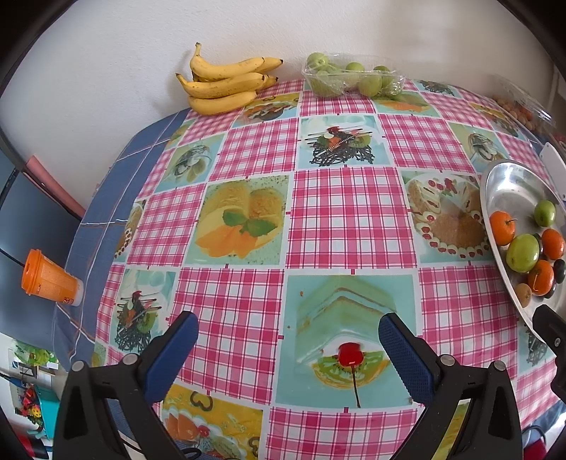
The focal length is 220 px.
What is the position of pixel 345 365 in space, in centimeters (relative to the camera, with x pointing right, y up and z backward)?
(4.6, -9.2, -15.0)

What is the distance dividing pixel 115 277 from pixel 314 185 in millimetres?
314

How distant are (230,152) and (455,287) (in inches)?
13.25

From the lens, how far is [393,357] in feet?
0.27

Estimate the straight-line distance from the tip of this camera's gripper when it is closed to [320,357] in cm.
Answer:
6.5

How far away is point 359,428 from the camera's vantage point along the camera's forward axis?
0.397 ft

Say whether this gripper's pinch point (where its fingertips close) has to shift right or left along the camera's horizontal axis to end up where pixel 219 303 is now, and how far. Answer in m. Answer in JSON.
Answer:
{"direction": "left", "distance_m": 0.065}

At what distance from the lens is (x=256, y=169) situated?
0.878 feet

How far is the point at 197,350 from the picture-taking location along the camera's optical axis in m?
0.18

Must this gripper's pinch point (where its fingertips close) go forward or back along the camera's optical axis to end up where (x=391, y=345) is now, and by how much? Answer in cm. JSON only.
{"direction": "back", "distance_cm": 4.5}

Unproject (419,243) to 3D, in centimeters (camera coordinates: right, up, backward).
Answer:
(12.5, 0.5, -17.9)

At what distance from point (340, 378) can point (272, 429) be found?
0.243ft

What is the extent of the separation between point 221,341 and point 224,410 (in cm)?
6.7

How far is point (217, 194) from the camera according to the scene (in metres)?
0.27

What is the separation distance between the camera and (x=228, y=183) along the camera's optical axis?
0.875 ft

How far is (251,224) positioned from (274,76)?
388 mm

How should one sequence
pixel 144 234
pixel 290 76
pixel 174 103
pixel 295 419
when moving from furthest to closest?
1. pixel 174 103
2. pixel 290 76
3. pixel 144 234
4. pixel 295 419

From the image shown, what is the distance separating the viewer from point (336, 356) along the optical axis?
15.5 centimetres

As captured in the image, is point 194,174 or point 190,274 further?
point 194,174

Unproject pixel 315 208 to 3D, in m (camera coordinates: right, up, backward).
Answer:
(0.030, 0.042, -0.221)

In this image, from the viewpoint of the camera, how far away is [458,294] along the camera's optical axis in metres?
0.15

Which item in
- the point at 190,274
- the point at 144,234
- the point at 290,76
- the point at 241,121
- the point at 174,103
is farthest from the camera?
the point at 174,103

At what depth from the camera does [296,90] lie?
0.36m

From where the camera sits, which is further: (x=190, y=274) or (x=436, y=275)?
(x=190, y=274)

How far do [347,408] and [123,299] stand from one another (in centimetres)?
29.3

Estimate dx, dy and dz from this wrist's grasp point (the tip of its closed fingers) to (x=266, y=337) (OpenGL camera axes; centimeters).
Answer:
(-1.7, -4.1, -4.5)

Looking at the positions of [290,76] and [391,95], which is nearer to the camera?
[391,95]
